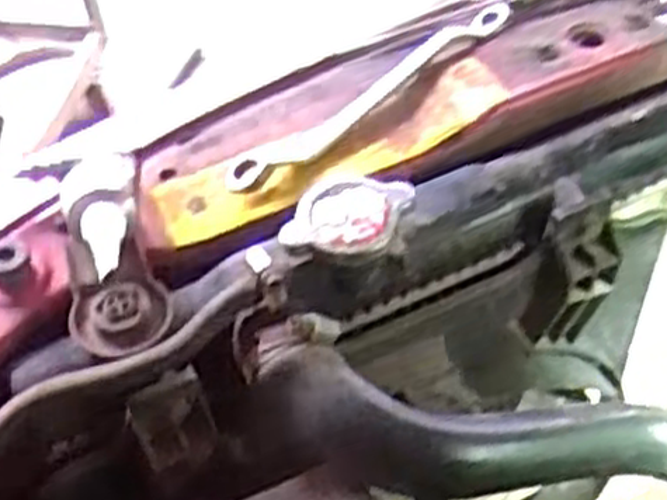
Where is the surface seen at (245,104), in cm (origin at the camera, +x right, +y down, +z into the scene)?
(-4.6, -7.6, 54.5)

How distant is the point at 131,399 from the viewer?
0.441 meters

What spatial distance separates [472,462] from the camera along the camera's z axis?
0.443 m

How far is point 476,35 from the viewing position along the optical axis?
1.855 feet

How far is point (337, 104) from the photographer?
1.791ft

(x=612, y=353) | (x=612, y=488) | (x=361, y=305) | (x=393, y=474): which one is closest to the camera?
(x=393, y=474)

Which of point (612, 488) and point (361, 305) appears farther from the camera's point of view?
point (612, 488)

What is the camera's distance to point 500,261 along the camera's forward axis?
20.17 inches

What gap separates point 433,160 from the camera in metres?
0.515

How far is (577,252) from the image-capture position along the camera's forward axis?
50.8 cm

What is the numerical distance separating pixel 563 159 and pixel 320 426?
18.9 centimetres

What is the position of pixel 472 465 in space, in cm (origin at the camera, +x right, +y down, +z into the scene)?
(5.9, 9.2, 44.3)

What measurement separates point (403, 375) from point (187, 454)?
0.111 metres

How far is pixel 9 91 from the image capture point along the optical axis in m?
1.794

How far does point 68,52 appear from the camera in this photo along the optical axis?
5.766 feet

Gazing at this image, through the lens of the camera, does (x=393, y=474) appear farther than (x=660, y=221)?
No

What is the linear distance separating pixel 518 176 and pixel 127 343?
0.206 meters

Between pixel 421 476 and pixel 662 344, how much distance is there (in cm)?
31.6

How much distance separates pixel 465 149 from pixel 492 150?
0.044 feet

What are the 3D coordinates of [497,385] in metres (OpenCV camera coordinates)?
(0.080, 0.066, 0.505)

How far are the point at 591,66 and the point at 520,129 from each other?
0.052 metres

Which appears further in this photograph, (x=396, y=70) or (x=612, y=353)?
(x=612, y=353)

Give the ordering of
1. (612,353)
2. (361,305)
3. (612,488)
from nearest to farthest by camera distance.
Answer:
(361,305), (612,353), (612,488)
